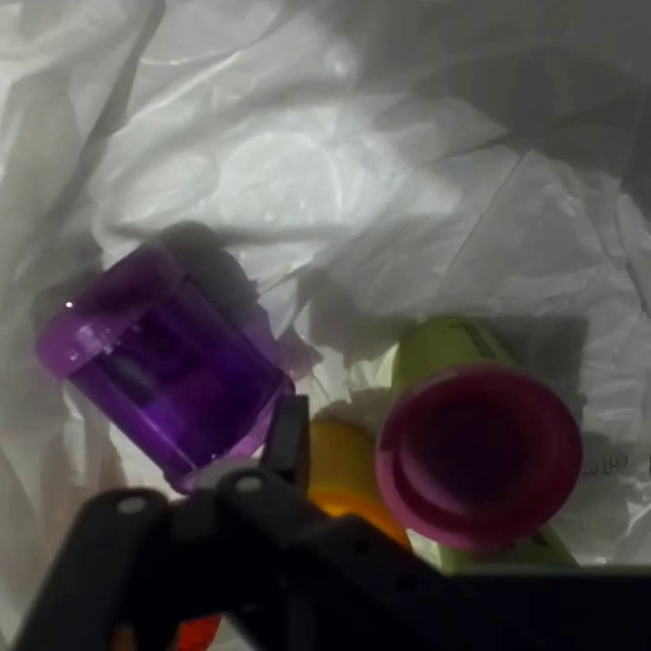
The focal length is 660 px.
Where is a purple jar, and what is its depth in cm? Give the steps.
Location: (142, 344)
Opposite edges: (113, 421), (223, 318)
Size in pixels = √((223 − 113)² + (421 − 318)²) = 151 px
Physical size ≈ 4.0 cm
Distance from the camera = focal length × physical size / size in pixels = 660 × 4.0 / 151 = 17.5 cm
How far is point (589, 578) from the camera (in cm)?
9.5
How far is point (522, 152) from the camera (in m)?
0.18
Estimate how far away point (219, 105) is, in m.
0.18
